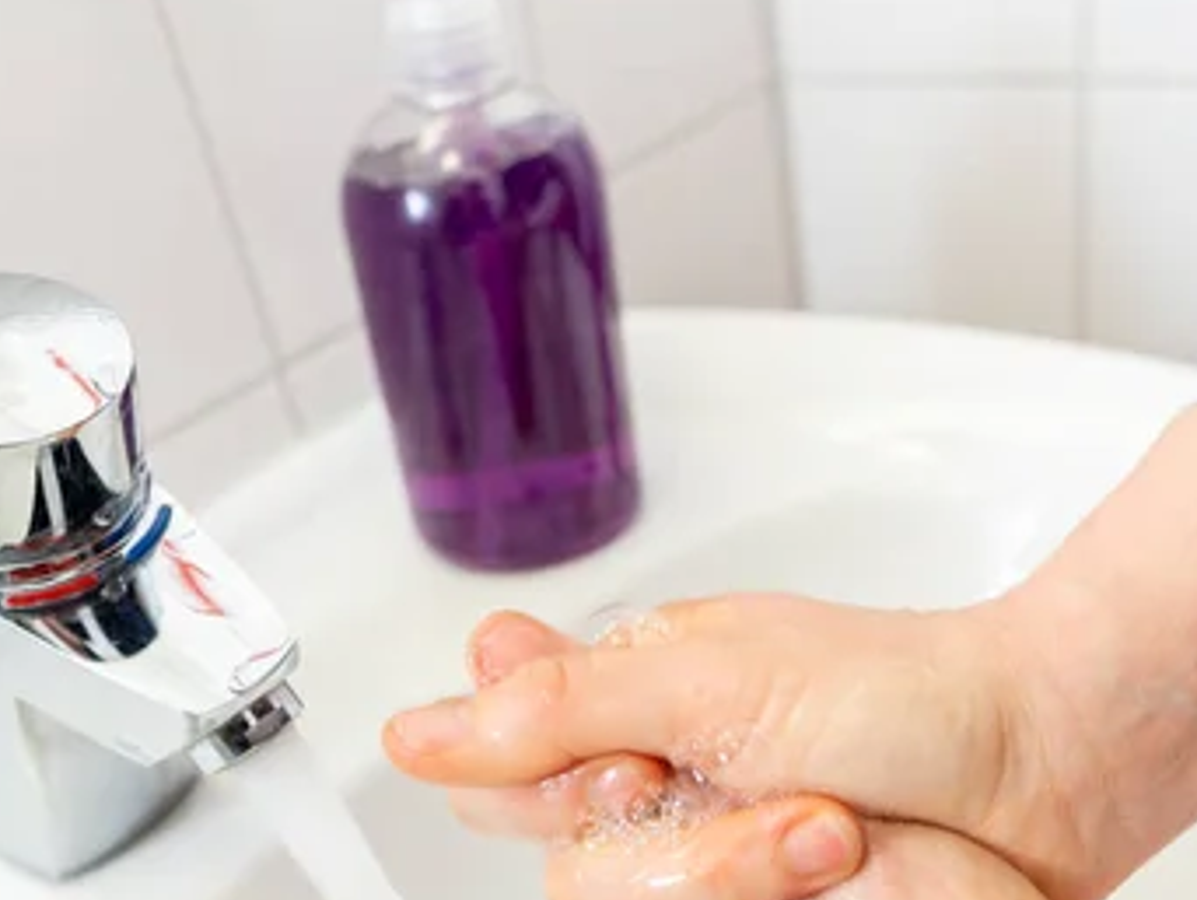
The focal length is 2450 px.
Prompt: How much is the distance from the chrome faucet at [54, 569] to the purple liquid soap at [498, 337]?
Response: 19.3 centimetres

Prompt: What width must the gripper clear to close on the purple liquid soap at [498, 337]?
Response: 6.6 centimetres

